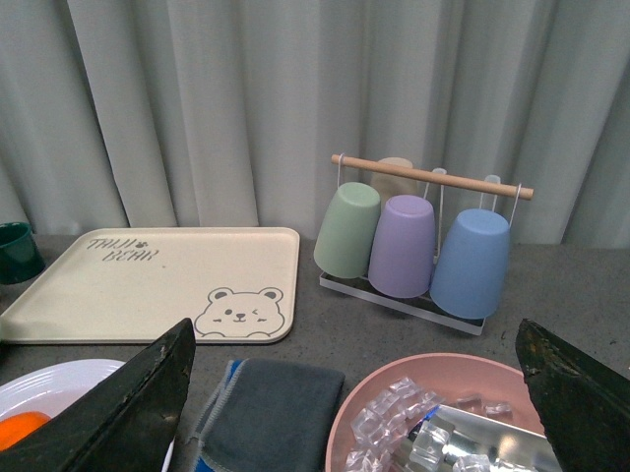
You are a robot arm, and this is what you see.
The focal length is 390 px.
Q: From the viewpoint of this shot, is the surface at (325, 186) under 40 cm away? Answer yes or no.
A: No
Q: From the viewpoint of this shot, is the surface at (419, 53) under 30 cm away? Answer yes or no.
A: No
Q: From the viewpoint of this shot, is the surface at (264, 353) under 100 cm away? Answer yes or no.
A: Yes
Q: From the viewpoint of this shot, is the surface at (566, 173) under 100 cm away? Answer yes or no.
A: Yes
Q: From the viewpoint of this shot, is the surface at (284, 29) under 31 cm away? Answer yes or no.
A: No
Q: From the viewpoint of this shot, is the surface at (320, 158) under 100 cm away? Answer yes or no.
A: Yes
